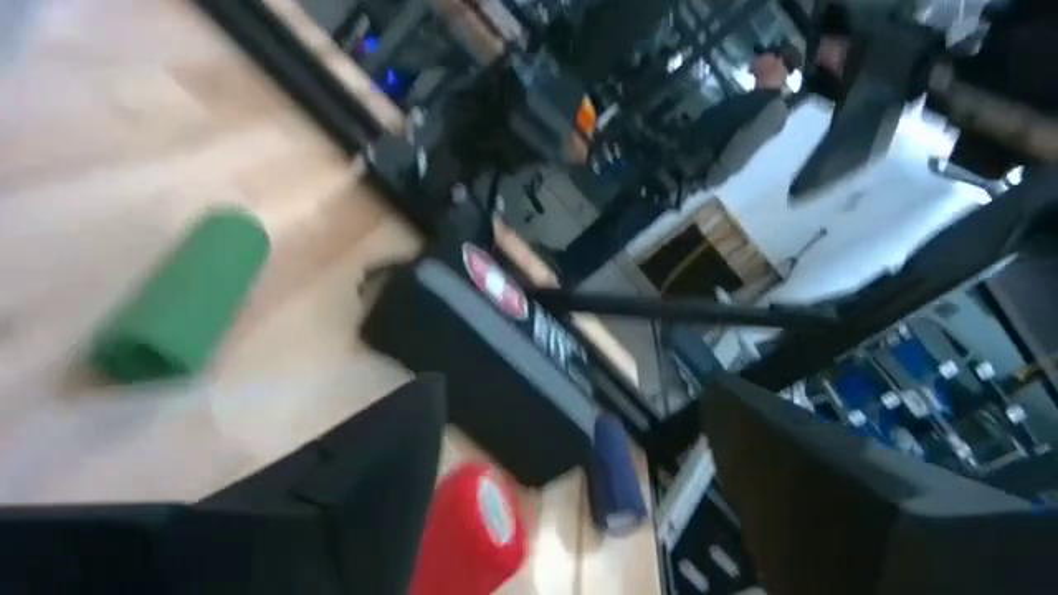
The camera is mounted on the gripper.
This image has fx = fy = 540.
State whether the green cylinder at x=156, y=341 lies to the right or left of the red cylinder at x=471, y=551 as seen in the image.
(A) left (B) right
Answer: A
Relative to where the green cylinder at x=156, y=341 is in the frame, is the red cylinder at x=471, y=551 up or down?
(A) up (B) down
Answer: B
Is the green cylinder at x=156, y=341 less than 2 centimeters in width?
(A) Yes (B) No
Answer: B
